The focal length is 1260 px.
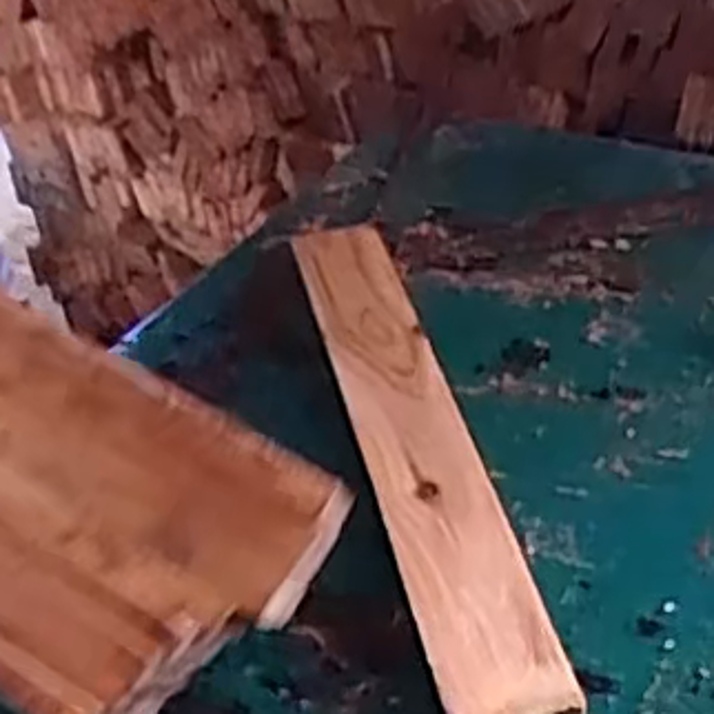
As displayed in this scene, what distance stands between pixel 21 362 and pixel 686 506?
406 millimetres

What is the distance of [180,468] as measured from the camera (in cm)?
66.3

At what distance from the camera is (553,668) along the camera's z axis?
26.06 inches

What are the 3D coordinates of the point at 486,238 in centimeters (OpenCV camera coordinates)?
(10.7, -9.6, 104.0)

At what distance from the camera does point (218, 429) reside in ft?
2.179

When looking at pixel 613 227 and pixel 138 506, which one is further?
pixel 613 227

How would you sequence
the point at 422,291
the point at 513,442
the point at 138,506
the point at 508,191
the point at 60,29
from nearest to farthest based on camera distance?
the point at 138,506 → the point at 513,442 → the point at 422,291 → the point at 508,191 → the point at 60,29

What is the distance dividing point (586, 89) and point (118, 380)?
0.752m

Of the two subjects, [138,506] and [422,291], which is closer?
[138,506]

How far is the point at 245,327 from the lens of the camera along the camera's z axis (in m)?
0.980

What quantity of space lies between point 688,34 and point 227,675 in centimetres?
69.9

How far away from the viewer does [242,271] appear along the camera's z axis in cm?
105.6

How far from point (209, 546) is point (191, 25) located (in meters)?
0.974

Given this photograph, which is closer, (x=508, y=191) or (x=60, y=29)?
(x=508, y=191)

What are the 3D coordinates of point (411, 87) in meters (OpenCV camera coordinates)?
(0.060, -0.284, 1.376)

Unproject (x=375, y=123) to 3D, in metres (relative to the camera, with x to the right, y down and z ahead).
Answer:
(0.023, -0.260, 1.447)

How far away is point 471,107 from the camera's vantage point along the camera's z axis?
1.352 m

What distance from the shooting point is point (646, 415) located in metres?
0.846

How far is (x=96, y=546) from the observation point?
650 millimetres

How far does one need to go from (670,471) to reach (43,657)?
0.408 m

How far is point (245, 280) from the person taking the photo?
41.03 inches

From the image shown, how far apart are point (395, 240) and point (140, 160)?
747mm

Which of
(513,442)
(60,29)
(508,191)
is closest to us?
(513,442)
